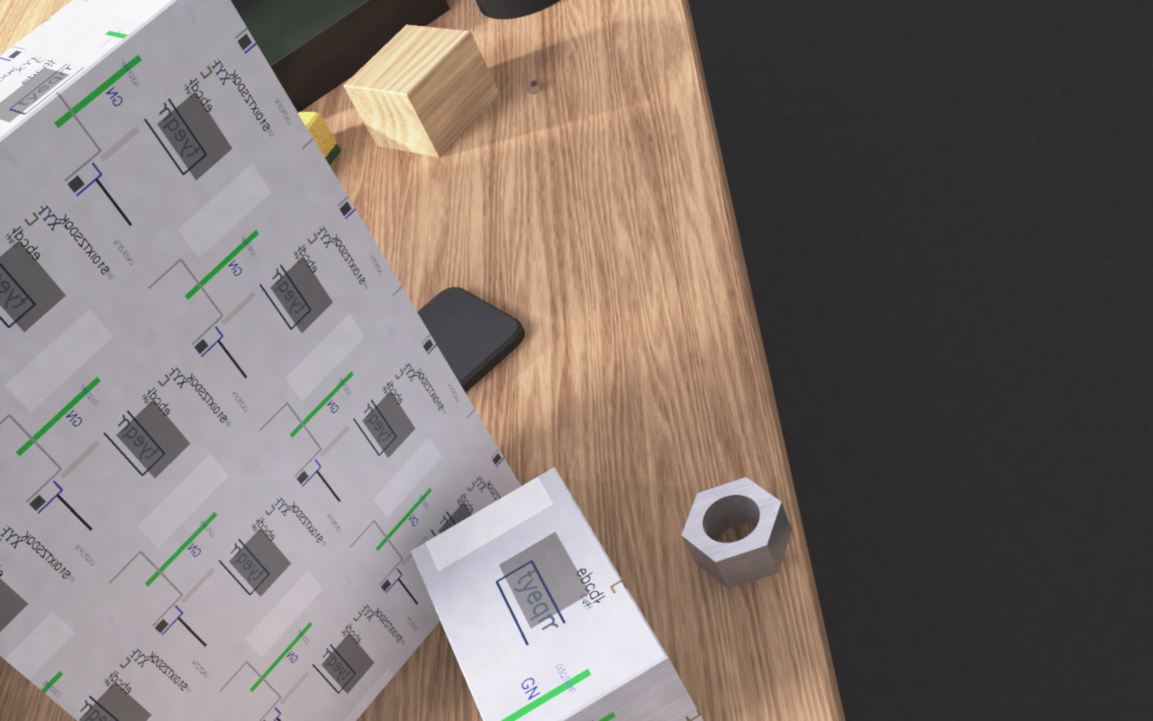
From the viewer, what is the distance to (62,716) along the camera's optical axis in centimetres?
63.8

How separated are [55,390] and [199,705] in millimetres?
149

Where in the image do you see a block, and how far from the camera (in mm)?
(422, 89), 845 mm

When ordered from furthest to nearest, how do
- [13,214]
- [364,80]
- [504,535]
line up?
[364,80] → [504,535] → [13,214]

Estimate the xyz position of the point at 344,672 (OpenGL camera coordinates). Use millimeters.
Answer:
(-99, -133, -561)

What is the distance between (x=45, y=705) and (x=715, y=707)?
1.126 ft

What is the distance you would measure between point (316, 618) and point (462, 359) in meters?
0.202

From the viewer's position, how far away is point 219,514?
491mm

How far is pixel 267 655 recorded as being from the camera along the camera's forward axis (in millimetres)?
527

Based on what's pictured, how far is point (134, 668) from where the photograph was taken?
18.98 inches

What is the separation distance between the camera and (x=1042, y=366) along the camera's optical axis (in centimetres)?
142.6

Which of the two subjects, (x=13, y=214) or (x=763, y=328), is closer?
(x=13, y=214)

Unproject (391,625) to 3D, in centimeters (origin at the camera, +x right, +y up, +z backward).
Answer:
(-8.1, -11.5, -57.4)

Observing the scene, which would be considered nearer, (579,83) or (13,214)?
(13,214)

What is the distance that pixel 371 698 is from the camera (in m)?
0.578

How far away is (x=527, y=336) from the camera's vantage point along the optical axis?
0.714 meters

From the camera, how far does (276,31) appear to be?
108.6 centimetres

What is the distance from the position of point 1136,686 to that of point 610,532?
755 millimetres
